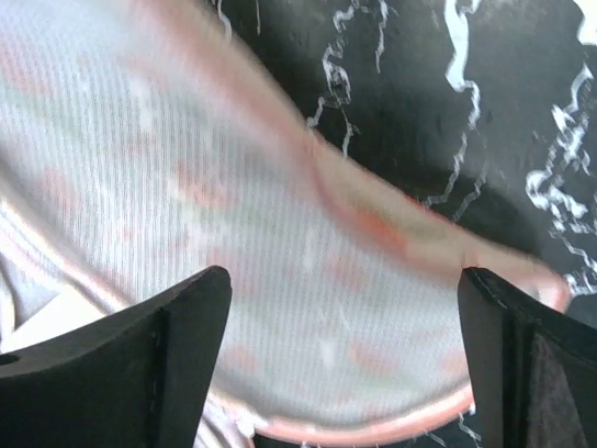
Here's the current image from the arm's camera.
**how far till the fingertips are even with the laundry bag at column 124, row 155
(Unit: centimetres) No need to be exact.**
That'd be 7cm.

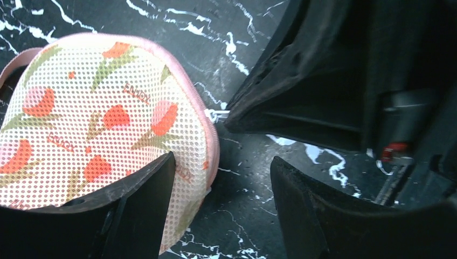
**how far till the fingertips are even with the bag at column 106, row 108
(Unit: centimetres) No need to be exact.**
That'd be 4cm.

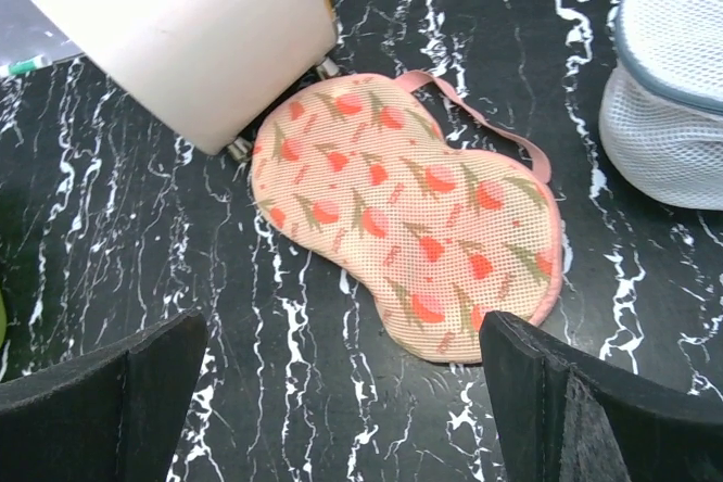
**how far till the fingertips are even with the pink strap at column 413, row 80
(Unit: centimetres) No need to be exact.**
That'd be 37cm.

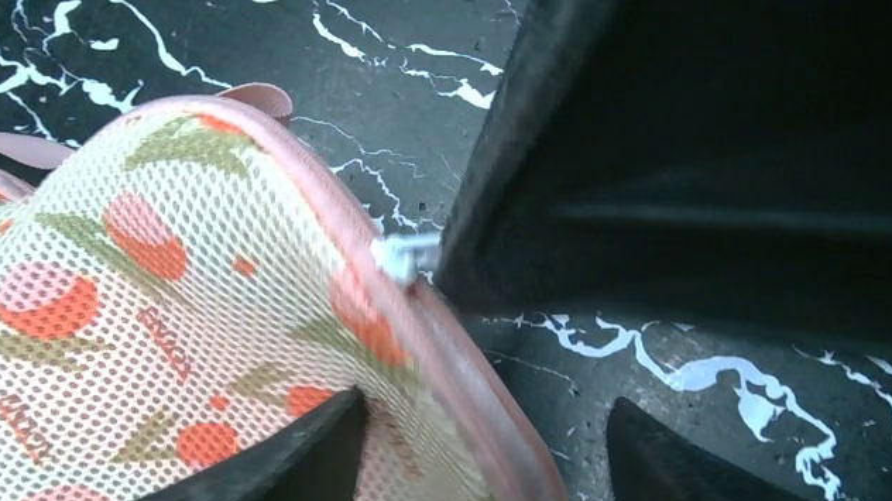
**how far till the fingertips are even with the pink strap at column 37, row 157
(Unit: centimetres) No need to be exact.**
That'd be 12cm.

